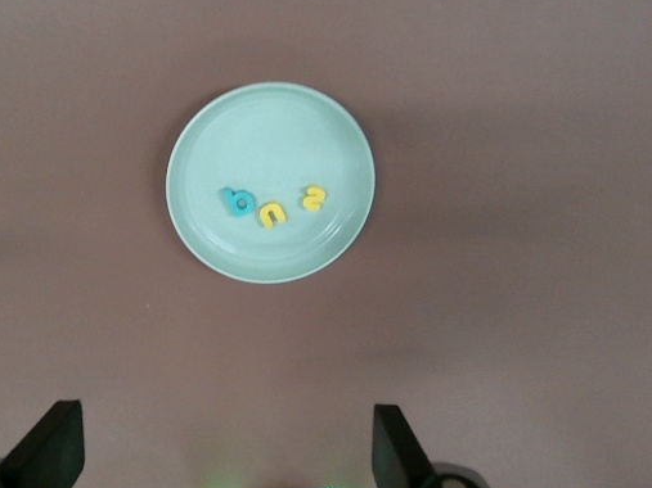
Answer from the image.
Tell me the gap between the fingertips and the green plate at (271,141). (Unit: inches) No need to be exact. Digits only. 14
